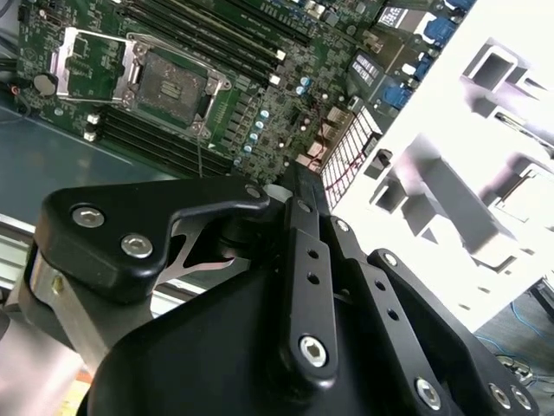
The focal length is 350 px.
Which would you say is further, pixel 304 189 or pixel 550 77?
pixel 550 77

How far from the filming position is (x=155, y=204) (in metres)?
0.087

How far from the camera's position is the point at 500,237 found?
0.847 ft

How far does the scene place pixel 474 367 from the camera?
0.080 m

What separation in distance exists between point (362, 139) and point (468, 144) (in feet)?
0.593

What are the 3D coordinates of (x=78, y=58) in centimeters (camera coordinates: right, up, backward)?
(-18.8, 14.1, -32.3)

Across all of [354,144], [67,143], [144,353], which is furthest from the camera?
[67,143]

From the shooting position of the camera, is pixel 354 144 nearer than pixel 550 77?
Yes

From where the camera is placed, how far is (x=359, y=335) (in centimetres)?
8.2

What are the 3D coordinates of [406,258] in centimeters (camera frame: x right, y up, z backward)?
(17.6, -7.0, -46.0)

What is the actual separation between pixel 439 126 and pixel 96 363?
1.233 feet

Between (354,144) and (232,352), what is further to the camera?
(354,144)

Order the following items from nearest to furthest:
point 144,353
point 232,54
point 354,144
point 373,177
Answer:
point 144,353, point 373,177, point 354,144, point 232,54

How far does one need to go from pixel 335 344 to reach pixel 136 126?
0.344 meters

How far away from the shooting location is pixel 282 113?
1.122 ft

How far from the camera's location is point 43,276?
0.076 meters

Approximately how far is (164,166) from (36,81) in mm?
143

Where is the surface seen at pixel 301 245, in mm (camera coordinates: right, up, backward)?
(7, -11, -93)

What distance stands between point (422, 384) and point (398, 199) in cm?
32.0

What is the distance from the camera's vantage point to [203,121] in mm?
346

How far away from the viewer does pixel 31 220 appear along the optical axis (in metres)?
0.244

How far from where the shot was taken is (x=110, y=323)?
0.066 m

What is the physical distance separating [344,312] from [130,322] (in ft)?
0.166
